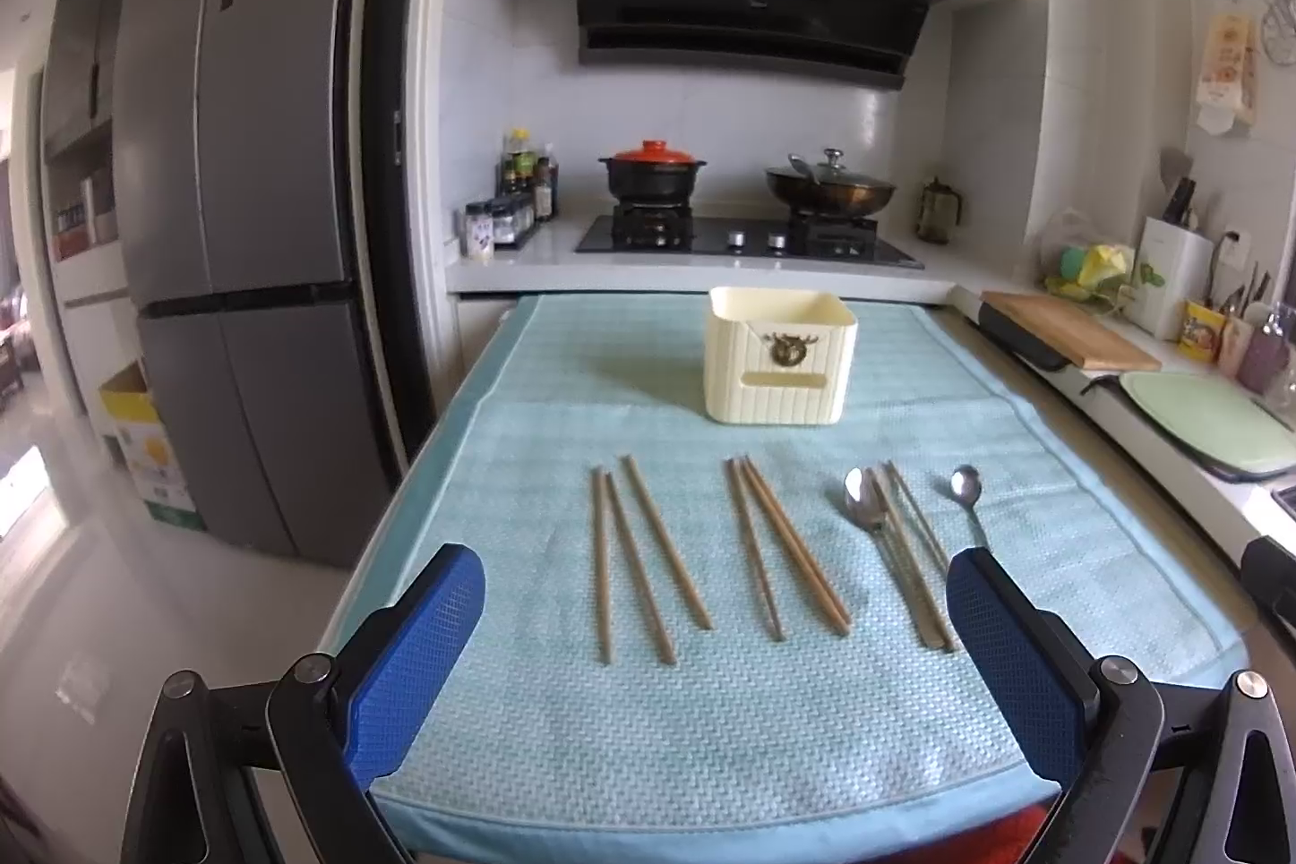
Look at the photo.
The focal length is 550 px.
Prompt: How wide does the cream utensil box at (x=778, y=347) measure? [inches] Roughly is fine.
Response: about 6 in

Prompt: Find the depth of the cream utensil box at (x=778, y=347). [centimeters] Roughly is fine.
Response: about 59 cm

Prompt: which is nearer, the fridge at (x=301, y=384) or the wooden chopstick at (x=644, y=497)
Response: the wooden chopstick

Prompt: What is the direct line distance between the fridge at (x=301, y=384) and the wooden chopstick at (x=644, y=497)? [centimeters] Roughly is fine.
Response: about 96 cm

